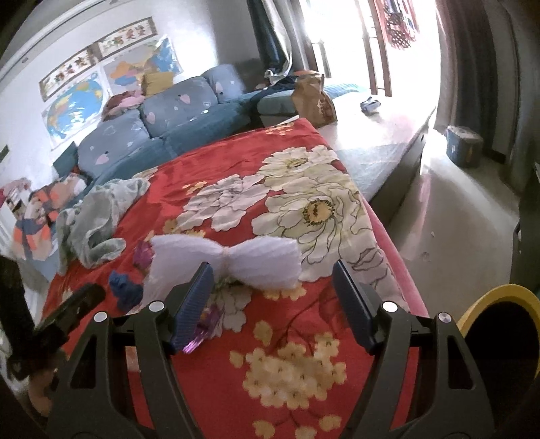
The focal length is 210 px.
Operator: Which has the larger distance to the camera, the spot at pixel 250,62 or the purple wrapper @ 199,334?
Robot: Looks like the spot at pixel 250,62.
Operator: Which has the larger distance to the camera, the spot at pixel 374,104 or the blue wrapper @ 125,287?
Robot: Looks like the spot at pixel 374,104.
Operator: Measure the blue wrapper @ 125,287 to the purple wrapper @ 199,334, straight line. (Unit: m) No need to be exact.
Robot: I get 0.10 metres.
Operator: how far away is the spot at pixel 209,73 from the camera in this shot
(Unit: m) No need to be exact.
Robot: That's 2.27 metres.
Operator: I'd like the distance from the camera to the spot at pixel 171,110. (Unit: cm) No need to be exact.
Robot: Approximately 207 centimetres.
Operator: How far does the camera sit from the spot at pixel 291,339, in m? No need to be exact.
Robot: It's about 0.16 metres away.
